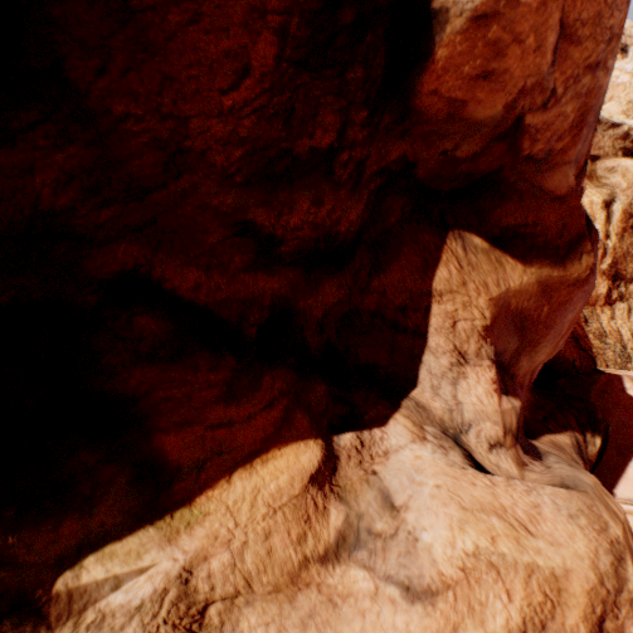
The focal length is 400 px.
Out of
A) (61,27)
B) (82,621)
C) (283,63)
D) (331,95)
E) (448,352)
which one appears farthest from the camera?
(448,352)

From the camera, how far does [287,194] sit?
12.6ft

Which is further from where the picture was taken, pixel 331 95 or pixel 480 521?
pixel 331 95

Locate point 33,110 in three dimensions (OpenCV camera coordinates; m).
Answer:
(-2.01, -1.46, 2.79)

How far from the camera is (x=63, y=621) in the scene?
221 centimetres

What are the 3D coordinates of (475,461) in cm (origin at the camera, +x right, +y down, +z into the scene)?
(144, 133, 374)

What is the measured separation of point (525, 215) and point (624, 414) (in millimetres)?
7925

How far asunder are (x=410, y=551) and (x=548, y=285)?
3.79 meters

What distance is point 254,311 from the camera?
360 cm

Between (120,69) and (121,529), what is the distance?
127 inches

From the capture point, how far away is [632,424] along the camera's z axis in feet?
32.7

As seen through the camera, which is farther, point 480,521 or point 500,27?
point 500,27

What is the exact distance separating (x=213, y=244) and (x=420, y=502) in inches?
107

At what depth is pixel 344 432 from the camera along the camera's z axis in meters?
3.30

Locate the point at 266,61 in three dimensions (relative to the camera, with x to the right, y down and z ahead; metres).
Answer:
(-0.43, -2.12, 3.41)

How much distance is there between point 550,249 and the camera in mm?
5191

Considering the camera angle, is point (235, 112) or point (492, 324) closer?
point (235, 112)

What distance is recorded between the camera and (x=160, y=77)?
306cm

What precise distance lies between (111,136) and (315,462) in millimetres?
2982

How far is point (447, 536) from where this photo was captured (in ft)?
9.64

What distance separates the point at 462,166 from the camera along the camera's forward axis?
15.2ft

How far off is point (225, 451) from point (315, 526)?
0.86 metres

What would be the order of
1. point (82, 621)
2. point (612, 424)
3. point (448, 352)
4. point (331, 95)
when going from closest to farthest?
point (82, 621) → point (331, 95) → point (448, 352) → point (612, 424)
